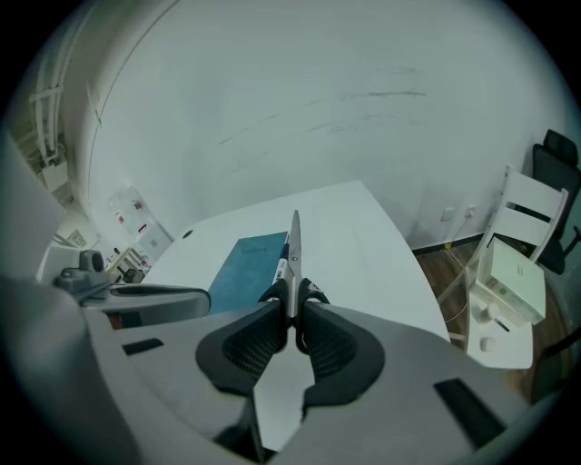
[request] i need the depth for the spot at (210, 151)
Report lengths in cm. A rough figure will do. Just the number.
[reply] 62
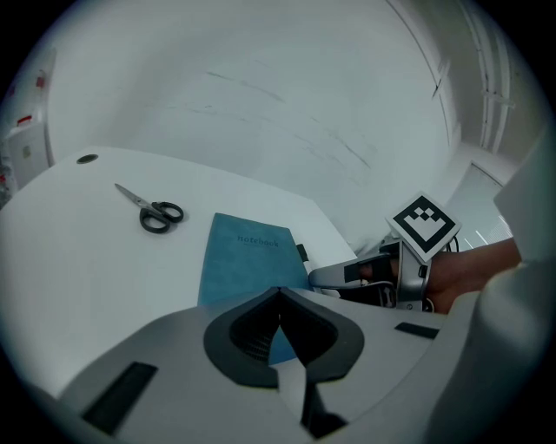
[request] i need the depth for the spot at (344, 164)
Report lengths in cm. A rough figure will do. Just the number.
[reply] 69
